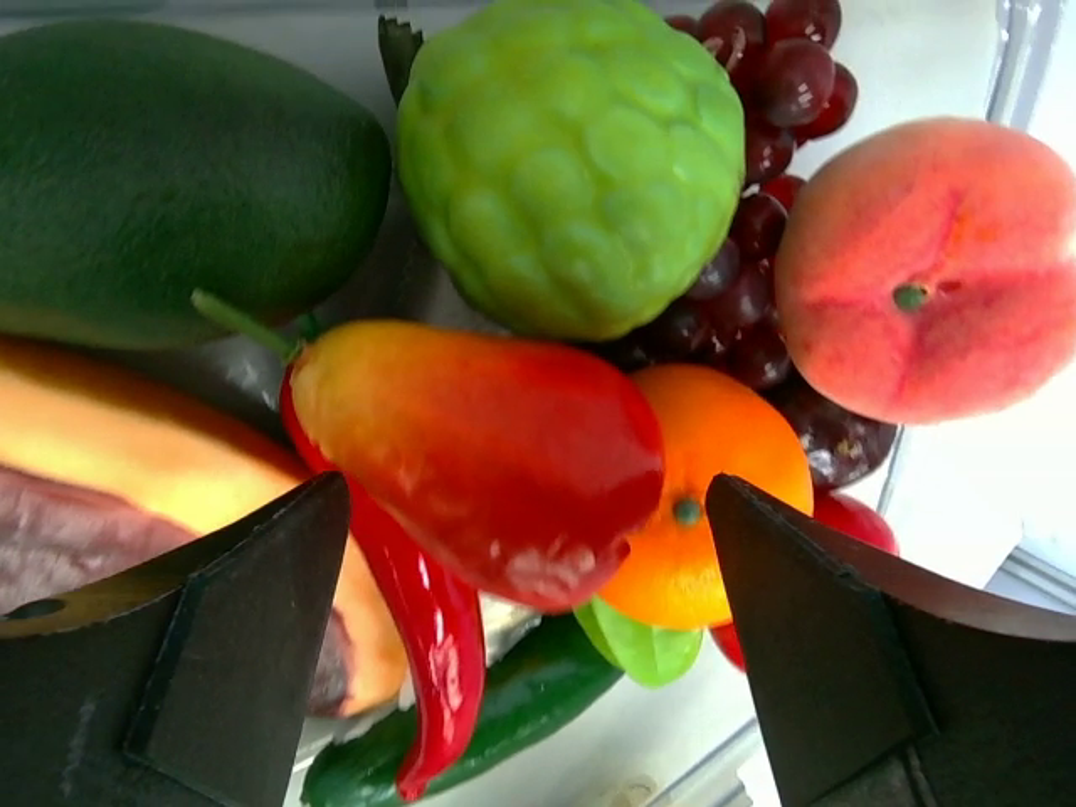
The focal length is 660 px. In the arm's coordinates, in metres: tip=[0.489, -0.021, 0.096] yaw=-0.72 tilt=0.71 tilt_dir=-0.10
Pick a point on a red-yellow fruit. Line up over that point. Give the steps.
Red-yellow fruit: at (925, 269)
Going straight down, the gripper lands at: (532, 494)
Error right in the image: about 0.099 m
Error up in the image: about 0.044 m
Image right, in the arm's axes = (cos(yaw), sin(yaw)) = (cos(-0.72), sin(-0.72)) = (0.752, -0.659)
Image up, in the arm's axes = (-sin(yaw), cos(yaw)) = (0.659, 0.752)
Move = error right * image right + error up * image up = 0.099 * (0.752, -0.659) + 0.044 * (0.659, 0.752) = (0.103, -0.032) m
Target = tip + move = (0.489, -0.021) + (0.103, -0.032) = (0.592, -0.053) m
Distance to move = sqrt(0.103^2 + (-0.032)^2) = 0.108 m
Lined up already (within 0.02 m)? 0.108 >= 0.02, so no
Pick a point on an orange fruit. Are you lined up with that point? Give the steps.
Orange fruit: at (718, 427)
Going straight down, the gripper lands at: (532, 494)
Error right in the image: about 0.054 m
Error up in the image: about 0.004 m
Image right, in the arm's axes = (cos(yaw), sin(yaw)) = (cos(-0.72), sin(-0.72)) = (0.752, -0.659)
Image up, in the arm's axes = (-sin(yaw), cos(yaw)) = (0.659, 0.752)
Move = error right * image right + error up * image up = 0.054 * (0.752, -0.659) + 0.004 * (0.659, 0.752) = (0.043, -0.033) m
Target = tip + move = (0.489, -0.021) + (0.043, -0.033) = (0.532, -0.054) m
Distance to move = sqrt(0.043^2 + (-0.033)^2) = 0.054 m
Lined up (within 0.02 m)? 0.054 >= 0.02, so no
